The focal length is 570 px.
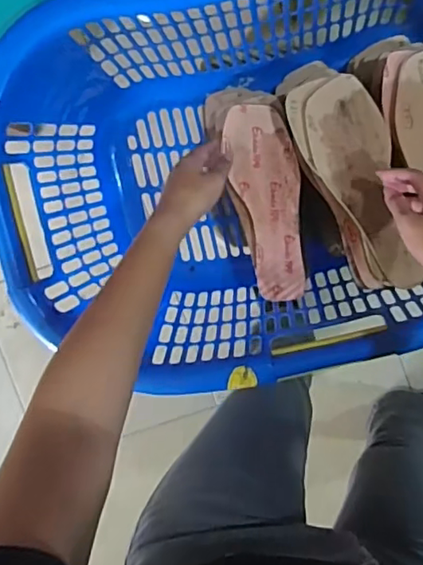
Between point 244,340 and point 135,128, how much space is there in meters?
0.324

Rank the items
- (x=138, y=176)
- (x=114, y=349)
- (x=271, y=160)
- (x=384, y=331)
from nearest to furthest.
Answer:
1. (x=114, y=349)
2. (x=384, y=331)
3. (x=271, y=160)
4. (x=138, y=176)

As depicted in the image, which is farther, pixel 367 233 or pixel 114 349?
pixel 367 233

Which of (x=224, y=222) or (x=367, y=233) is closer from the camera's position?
(x=367, y=233)

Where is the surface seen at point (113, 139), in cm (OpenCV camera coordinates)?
(-12.7, -19.1, 75.6)

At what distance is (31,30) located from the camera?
1.804 feet

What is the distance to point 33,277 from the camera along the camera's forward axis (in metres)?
0.606

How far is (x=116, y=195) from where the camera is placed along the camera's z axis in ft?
2.530

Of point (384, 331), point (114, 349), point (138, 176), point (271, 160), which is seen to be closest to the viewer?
point (114, 349)

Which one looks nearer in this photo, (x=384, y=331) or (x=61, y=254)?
(x=384, y=331)

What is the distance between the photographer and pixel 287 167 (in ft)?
2.127

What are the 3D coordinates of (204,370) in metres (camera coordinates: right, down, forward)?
(-0.005, 0.086, 0.604)

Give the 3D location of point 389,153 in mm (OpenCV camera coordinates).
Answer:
(192, -139, 587)

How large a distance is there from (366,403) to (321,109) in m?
0.799

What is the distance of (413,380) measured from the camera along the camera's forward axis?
1.183 metres

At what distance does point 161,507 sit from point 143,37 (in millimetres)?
476

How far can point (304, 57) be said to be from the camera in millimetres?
700

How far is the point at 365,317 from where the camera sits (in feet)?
2.019

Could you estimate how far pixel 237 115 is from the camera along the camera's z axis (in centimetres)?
64.6

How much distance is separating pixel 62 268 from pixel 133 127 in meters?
0.226

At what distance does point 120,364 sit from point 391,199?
276 millimetres

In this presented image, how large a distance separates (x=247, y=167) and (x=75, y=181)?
0.214 m

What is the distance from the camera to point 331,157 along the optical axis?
23.19 inches
